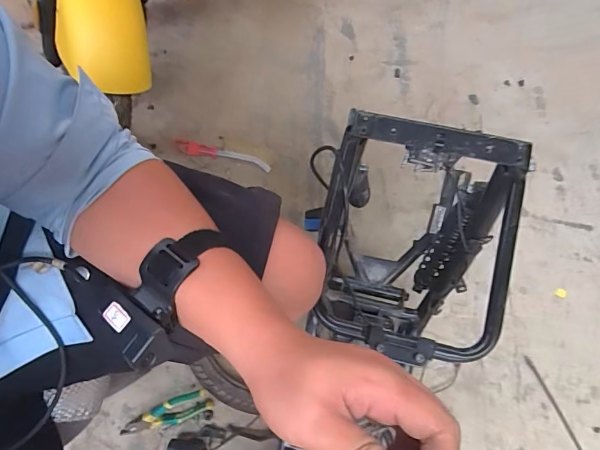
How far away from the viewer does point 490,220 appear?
1.916 feet

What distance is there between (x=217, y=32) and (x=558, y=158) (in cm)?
91.1

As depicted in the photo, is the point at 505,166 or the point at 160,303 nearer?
the point at 160,303

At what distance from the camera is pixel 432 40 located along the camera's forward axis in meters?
1.15

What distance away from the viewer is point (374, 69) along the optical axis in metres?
1.10

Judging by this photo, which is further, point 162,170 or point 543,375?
point 543,375

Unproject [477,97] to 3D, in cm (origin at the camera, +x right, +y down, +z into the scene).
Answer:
(44.5, -31.7, 108.7)

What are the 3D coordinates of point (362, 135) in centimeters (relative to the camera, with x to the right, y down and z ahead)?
(7.4, -10.6, 51.0)

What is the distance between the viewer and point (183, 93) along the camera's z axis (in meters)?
1.03

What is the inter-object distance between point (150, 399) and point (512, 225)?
2.458ft

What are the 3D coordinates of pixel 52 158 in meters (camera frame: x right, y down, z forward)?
(-0.173, -0.046, 0.285)

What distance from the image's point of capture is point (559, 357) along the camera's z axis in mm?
906

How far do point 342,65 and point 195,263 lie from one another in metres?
0.92

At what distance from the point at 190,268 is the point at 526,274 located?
895 millimetres

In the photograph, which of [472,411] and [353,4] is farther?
[353,4]

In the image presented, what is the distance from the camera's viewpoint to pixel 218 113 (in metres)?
1.01

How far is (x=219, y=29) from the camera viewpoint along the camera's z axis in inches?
42.55

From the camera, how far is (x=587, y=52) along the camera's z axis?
118.6cm

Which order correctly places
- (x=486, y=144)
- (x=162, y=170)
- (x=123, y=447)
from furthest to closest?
(x=123, y=447)
(x=486, y=144)
(x=162, y=170)

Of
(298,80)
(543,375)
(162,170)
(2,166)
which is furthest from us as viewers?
(298,80)

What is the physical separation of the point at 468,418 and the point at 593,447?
0.27 metres

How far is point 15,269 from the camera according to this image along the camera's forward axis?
348mm

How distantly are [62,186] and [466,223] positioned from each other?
533mm
